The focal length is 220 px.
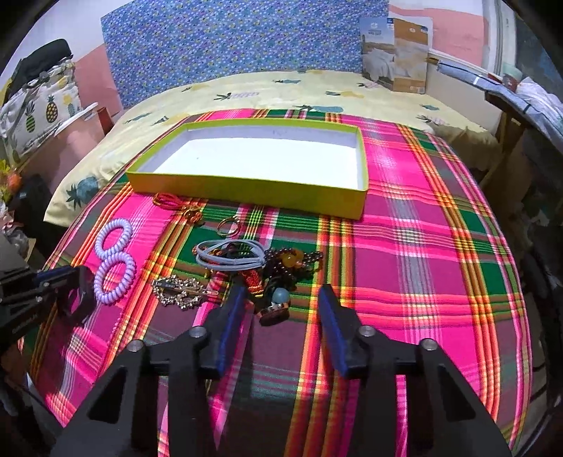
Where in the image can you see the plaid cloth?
(422, 264)

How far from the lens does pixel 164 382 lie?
0.337 feet

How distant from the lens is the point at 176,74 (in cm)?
98.9

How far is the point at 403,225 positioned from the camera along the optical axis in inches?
7.10

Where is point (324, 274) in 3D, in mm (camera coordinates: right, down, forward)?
(33, 28, 156)

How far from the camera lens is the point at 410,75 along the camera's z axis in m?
0.878

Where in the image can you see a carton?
[394,53]

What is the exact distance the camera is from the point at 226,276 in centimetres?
15.9

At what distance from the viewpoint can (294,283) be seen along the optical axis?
5.79 inches

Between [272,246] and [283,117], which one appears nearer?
[272,246]

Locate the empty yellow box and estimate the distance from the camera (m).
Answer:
(246, 186), 0.188 m

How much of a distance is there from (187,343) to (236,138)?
306mm

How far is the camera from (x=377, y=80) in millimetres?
1063

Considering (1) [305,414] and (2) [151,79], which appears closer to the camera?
(1) [305,414]

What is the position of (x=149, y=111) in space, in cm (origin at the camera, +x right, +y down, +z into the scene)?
(-66.6, -63.2, 81.9)

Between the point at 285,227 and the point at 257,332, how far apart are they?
3.57 inches

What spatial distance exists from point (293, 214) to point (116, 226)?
0.199 meters

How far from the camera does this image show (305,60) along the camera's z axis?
1098mm

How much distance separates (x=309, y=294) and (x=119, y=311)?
156 millimetres

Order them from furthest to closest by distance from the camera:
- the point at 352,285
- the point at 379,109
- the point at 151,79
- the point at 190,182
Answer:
the point at 151,79, the point at 379,109, the point at 190,182, the point at 352,285

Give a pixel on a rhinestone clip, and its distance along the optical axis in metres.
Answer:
[179, 290], 0.149 metres
